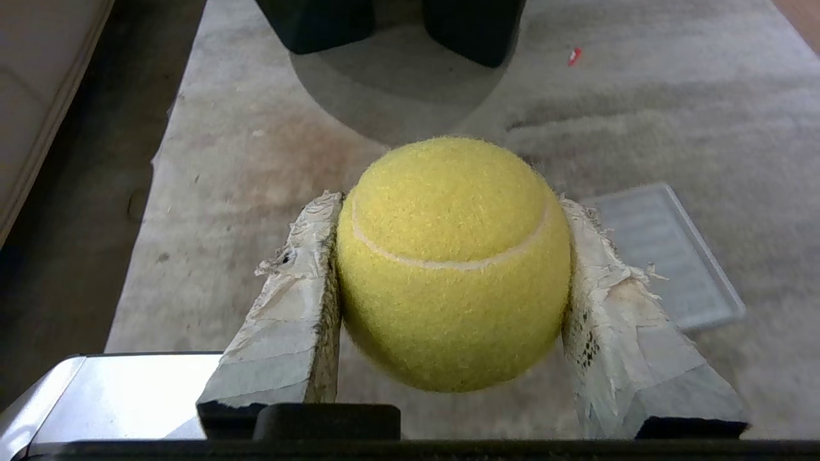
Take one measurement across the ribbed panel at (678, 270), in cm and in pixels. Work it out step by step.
Physical size ~ 27.6 cm
Edge pixels: (623, 190), (717, 326)
Size in pixels = sqrt((717 - 623)**2 + (326 - 190)**2) = 165 px
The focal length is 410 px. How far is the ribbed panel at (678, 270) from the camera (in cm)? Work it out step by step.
Depth = focal length * physical size / size in pixels = 410 * 27.6 / 165 = 68.6 cm
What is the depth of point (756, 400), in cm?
60.0
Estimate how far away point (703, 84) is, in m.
0.892
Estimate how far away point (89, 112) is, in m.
1.043
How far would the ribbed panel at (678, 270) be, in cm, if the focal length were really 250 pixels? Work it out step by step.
Depth = focal length * physical size / size in pixels = 250 * 27.6 / 165 = 41.8 cm
